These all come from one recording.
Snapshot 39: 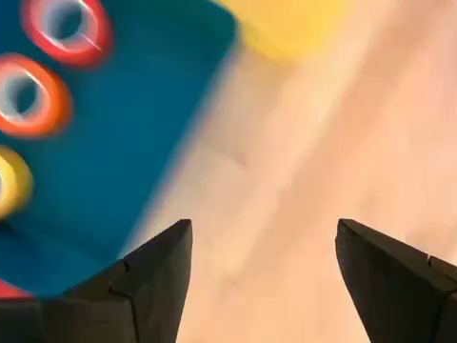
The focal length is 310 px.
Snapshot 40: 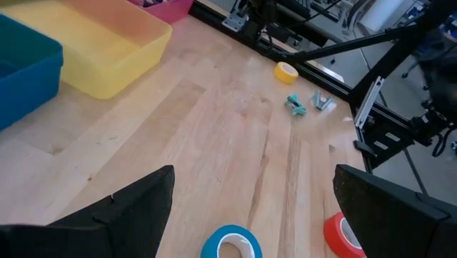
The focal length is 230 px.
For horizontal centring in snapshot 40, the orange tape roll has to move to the left.
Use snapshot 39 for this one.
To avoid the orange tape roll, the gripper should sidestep right.
